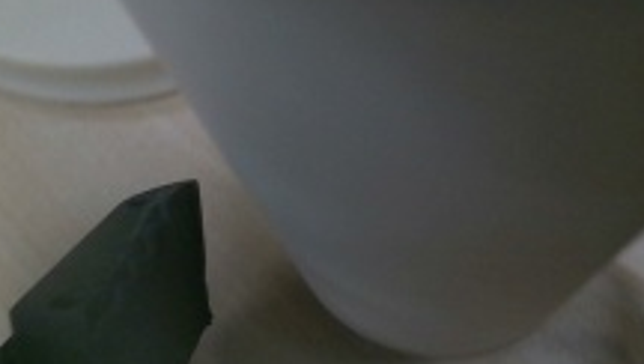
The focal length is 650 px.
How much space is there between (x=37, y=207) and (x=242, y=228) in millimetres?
41

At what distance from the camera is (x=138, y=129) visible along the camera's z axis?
0.448 feet

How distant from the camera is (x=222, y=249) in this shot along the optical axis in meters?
0.121

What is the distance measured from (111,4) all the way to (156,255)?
0.083 meters

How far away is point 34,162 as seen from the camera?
5.33 inches

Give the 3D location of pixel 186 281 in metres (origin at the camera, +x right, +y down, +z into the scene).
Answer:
(-0.018, 0.013, 0.089)

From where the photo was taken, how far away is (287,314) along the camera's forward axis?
114 mm

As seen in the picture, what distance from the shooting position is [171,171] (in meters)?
0.131

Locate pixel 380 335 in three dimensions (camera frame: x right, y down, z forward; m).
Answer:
(0.009, 0.024, 0.102)

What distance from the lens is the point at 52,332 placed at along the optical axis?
0.065m

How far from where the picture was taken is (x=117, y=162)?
13.3 cm

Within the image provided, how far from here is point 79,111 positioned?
0.460 ft

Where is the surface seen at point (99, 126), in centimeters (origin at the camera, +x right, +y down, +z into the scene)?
(-4.5, -1.1, 13.8)

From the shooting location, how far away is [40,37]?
14.2cm
